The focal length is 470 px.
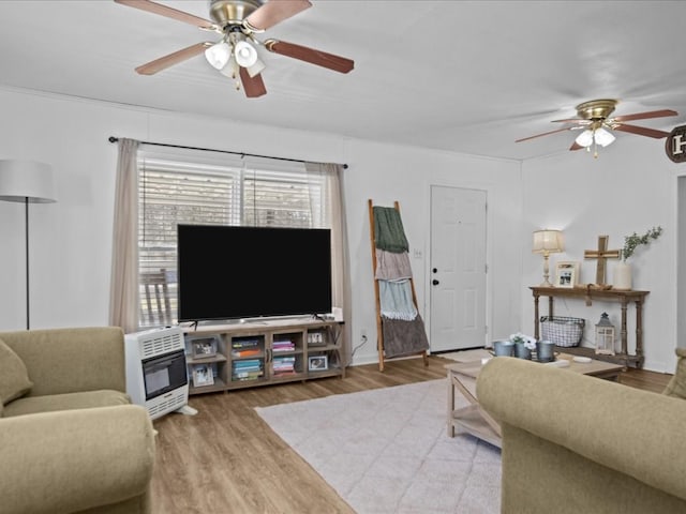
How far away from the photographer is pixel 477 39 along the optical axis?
2854 millimetres

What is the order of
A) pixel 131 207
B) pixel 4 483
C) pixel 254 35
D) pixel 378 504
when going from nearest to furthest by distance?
1. pixel 4 483
2. pixel 378 504
3. pixel 254 35
4. pixel 131 207

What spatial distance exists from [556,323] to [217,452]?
4.24 m

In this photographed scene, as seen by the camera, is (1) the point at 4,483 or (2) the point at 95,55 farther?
(2) the point at 95,55

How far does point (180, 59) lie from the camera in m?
2.51

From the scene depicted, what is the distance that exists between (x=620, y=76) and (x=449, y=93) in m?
1.21

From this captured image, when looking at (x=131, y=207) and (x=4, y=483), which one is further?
(x=131, y=207)

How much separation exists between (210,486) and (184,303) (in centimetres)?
189

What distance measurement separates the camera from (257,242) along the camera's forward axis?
433 centimetres

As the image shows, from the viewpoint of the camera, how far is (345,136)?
5.14 meters

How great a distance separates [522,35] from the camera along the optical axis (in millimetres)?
2805

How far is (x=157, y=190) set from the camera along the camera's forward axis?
13.9 ft

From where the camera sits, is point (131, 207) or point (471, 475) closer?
point (471, 475)

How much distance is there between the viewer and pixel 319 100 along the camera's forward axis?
3.97 meters

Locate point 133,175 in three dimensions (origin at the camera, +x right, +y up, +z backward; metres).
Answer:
(-1.80, 0.70, -4.04)

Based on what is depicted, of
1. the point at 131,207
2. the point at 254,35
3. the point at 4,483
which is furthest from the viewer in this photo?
the point at 131,207

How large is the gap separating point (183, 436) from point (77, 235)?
1.96 m

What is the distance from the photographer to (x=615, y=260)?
5.29 metres

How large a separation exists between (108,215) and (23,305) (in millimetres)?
956

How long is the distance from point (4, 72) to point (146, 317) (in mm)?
2130

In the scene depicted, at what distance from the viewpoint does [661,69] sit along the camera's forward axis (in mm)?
3277

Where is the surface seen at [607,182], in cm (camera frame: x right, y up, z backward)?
(304, 86, -542)

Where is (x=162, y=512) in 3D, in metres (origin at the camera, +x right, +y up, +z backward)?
(-0.83, -1.18, -2.17)
